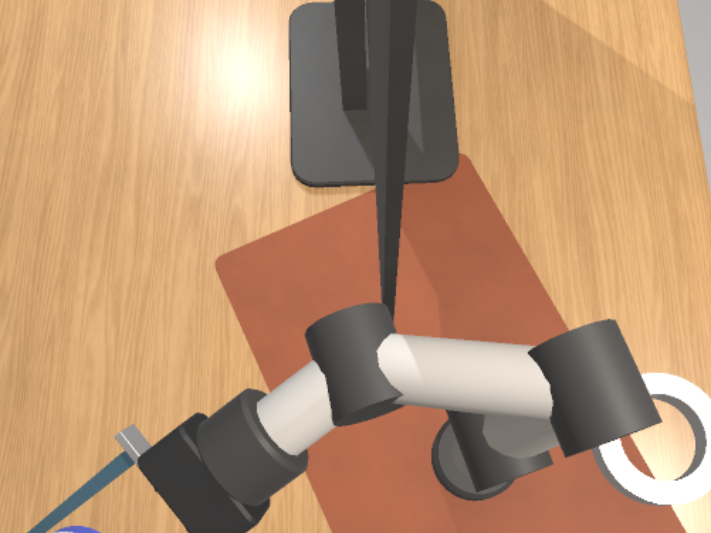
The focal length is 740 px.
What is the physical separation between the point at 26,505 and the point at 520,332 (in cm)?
46.7

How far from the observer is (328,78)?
0.780m

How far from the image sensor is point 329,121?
0.762m

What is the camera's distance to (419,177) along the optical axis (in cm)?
73.7

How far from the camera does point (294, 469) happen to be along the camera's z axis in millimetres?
467

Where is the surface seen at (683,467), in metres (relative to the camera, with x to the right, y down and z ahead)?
(0.294, 0.180, 0.640)

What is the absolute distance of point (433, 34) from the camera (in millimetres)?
796

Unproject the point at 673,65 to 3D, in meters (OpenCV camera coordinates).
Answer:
(0.342, -0.216, 0.787)

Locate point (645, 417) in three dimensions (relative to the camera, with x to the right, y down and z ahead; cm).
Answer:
(15.6, 8.1, 38.7)

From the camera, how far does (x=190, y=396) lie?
67.7 centimetres

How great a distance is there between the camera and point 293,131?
0.759m

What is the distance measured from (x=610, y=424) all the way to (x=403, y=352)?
0.127 meters

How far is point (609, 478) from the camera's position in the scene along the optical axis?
0.630m

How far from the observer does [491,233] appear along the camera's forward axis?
0.725 meters
